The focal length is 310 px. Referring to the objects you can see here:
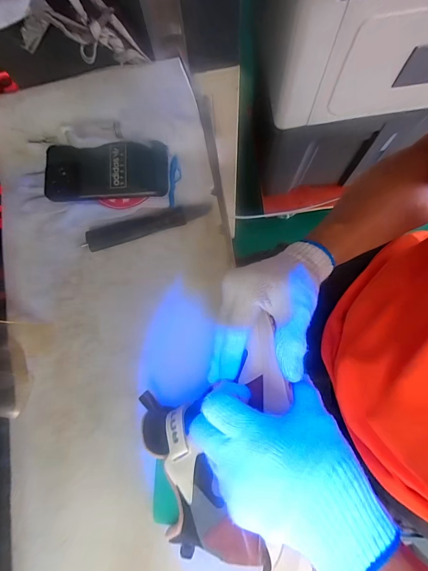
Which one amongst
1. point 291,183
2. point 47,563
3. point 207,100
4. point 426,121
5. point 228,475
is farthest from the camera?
point 291,183

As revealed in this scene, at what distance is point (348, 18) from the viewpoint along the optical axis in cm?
48.1

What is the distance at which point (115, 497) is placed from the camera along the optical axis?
358 mm

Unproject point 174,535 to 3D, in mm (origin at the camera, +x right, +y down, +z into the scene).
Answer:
(-40, 249, 308)

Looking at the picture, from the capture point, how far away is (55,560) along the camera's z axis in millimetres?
346

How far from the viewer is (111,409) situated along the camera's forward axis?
1.223 feet

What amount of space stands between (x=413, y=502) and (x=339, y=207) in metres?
0.40

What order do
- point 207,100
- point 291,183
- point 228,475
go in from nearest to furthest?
point 228,475, point 207,100, point 291,183

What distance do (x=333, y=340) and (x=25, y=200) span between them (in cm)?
49.9

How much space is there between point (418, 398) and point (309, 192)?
90.1 centimetres

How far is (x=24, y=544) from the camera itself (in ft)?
1.14

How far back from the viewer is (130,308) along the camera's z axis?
400 mm

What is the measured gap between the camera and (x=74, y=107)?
16.37 inches

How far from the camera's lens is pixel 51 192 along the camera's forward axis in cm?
41.6

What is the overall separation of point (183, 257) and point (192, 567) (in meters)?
0.35

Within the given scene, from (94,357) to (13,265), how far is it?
16.6cm

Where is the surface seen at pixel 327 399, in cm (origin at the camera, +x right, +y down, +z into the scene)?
(17.9, 18.0, 48.5)

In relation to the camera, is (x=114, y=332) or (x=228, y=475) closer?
(x=228, y=475)

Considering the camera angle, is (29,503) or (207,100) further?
(207,100)

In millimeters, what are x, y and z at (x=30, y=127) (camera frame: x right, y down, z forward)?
(-254, -219, 427)

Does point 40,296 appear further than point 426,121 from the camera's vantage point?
No

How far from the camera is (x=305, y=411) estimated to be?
0.26 metres

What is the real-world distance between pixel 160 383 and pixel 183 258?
0.16m
